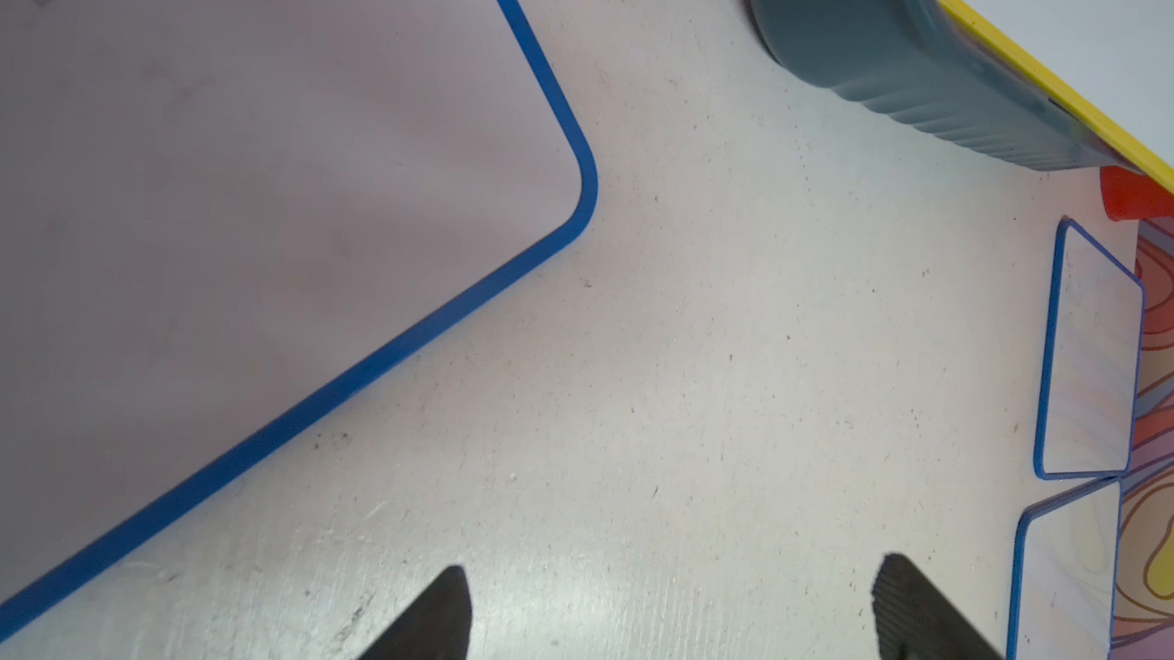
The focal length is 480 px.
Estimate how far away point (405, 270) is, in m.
0.13
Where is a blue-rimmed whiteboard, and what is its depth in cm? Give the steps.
Location: (1083, 443)
Edges: (1080, 476), (1100, 245)
Apparent size = √((1100 - 1080)² + (476 - 245)²) = 232 px
Physical size ≈ 21.0 cm
Distance from the camera = focal length × physical size / apparent size = 480 × 21.0 / 232 = 43.4 cm
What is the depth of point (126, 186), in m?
0.10
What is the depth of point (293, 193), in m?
0.11
